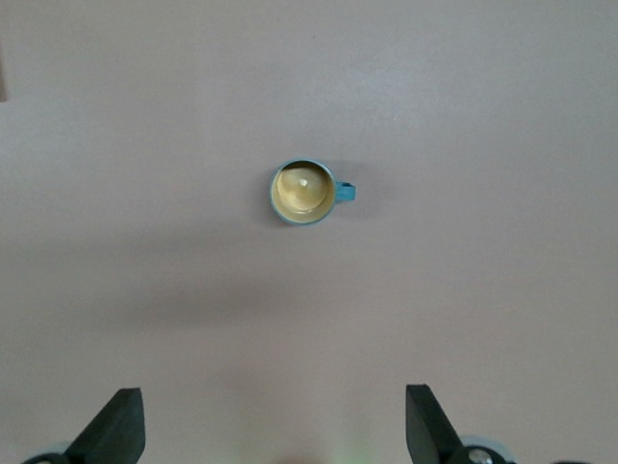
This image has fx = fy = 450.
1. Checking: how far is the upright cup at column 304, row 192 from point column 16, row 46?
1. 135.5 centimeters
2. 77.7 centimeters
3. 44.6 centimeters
3. 44.6 centimeters
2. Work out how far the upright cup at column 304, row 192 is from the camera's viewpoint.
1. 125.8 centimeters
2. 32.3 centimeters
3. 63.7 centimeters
3. 63.7 centimeters
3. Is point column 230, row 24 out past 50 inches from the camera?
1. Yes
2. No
2. No
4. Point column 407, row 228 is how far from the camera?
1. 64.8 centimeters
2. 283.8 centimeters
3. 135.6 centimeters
1. 64.8 centimeters
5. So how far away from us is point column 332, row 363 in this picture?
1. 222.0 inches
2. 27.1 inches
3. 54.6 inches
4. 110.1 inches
2. 27.1 inches
